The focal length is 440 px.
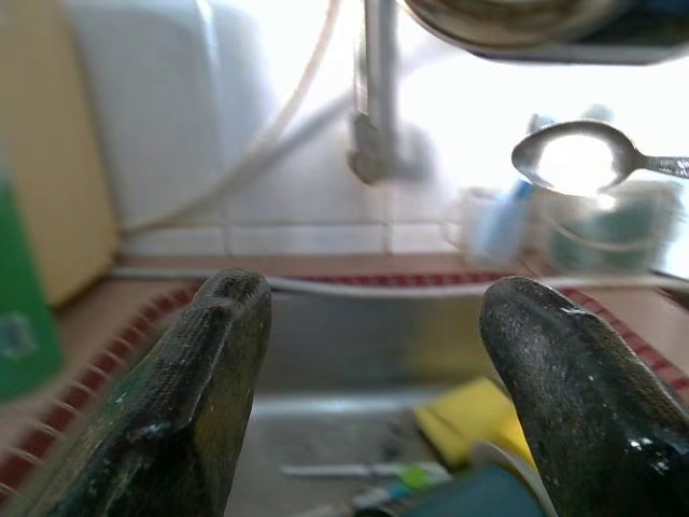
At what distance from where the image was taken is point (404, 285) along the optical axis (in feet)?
1.443

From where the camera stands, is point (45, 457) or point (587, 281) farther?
point (587, 281)

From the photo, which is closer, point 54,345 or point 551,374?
point 551,374

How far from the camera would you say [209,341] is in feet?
0.226

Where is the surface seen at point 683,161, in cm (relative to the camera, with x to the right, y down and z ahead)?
(13.9, -4.0, 17.7)

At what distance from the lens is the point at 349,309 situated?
0.444 meters

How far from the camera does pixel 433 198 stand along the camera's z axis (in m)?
0.498

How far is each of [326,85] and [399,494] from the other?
40.1 cm

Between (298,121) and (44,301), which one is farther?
(298,121)

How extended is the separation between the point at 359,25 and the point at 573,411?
419mm

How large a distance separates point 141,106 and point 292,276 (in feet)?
0.790

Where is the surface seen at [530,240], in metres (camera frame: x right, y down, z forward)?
(0.194, -0.018, 0.454)

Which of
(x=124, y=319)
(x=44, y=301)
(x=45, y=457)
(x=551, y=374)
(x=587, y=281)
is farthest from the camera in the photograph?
(x=587, y=281)

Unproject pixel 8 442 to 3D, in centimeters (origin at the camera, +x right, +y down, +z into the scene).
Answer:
(-19.4, 10.6, 24.7)

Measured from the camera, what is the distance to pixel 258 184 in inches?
19.17

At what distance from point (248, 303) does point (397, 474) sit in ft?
1.262

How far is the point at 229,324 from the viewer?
0.242 feet

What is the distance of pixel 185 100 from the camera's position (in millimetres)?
454

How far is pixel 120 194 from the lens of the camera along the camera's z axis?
486 mm

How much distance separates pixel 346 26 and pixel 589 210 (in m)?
0.292

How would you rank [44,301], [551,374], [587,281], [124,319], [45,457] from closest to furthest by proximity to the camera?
[551,374] < [45,457] < [44,301] < [124,319] < [587,281]

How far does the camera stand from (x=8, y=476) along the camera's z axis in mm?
230

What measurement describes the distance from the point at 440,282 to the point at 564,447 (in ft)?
1.245
